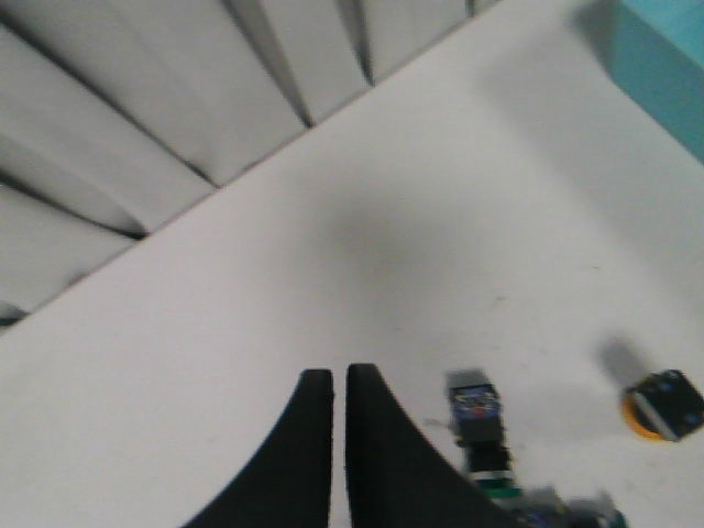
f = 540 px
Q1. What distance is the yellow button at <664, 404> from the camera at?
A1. Around 340 mm.

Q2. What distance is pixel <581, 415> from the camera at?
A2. Around 412 mm.

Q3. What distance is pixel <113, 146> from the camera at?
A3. Around 415 mm.

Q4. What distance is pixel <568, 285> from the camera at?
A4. Around 450 mm.

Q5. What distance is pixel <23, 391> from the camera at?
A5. Around 537 mm.

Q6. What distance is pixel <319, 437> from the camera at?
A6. Around 81 mm.

